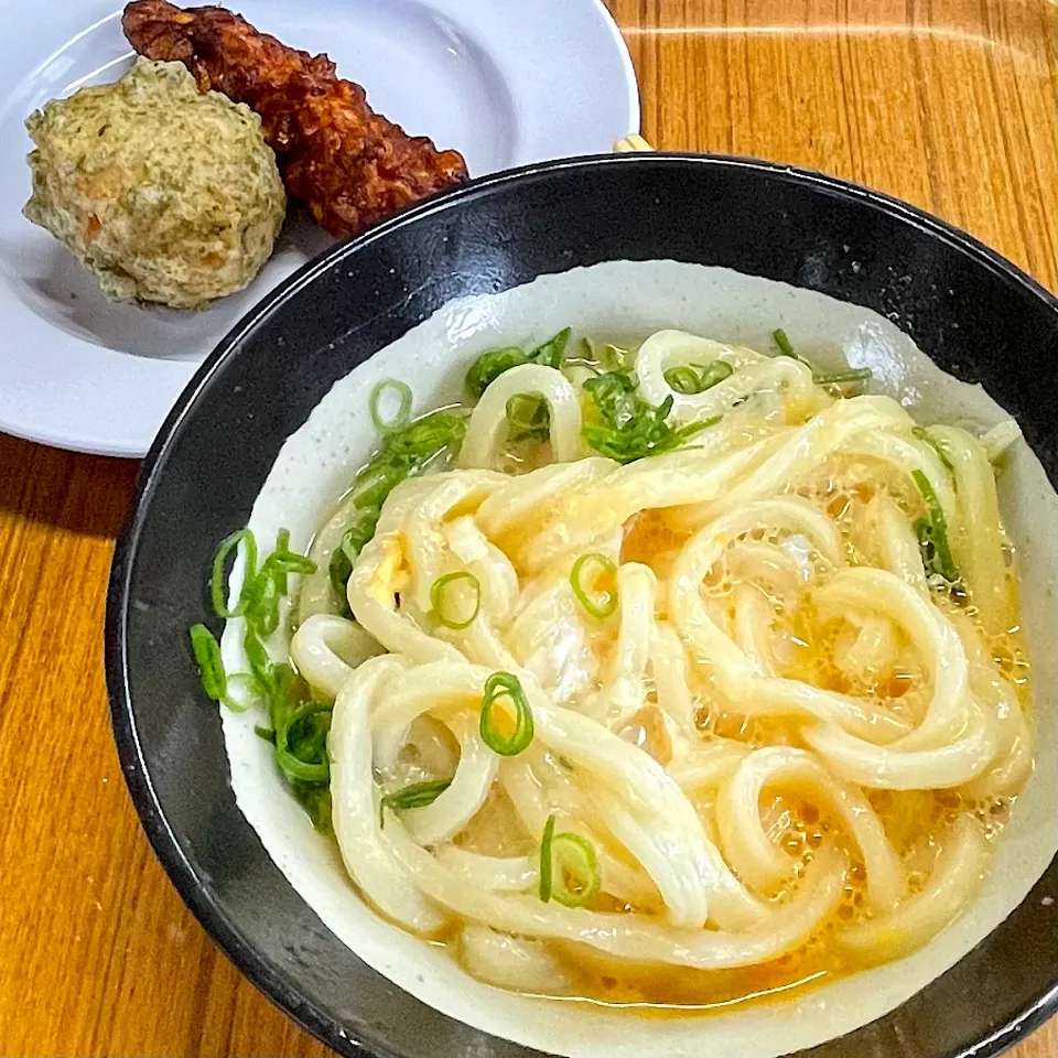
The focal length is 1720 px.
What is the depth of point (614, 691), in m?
0.283
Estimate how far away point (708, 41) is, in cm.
42.1
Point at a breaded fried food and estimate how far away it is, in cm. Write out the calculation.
Location: (158, 186)
Edge pixels: (32, 114), (268, 255)
Size in the image = √((268 - 32)² + (255 - 114)²) = 275 px
Physical size ≈ 5.8 cm
Depth = focal length · physical size / size in the image = 1720 · 5.8 / 275 = 36.3 cm
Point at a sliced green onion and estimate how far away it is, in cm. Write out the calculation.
Location: (935, 529)
Edge pixels: (917, 470), (950, 581)
Size in the image = √((950 - 917)² + (581 - 470)²) = 116 px
Physical size ≈ 2.0 cm
Depth = focal length · physical size / size in the image = 1720 · 2.0 / 116 = 29.7 cm
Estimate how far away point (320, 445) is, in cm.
30.5
